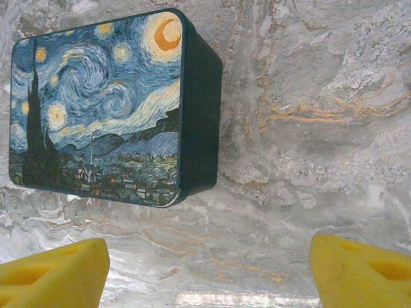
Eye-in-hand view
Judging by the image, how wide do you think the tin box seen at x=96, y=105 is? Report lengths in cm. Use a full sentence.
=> The span of the tin box seen at x=96, y=105 from edge to edge is 12.8 cm.
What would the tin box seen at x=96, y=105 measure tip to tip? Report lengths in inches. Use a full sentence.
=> Based on the photo, the length of the tin box seen at x=96, y=105 is estimated at 7.3 in.
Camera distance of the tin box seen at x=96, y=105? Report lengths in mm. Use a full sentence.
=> The distance from the camera to the tin box seen at x=96, y=105 is 182 mm.
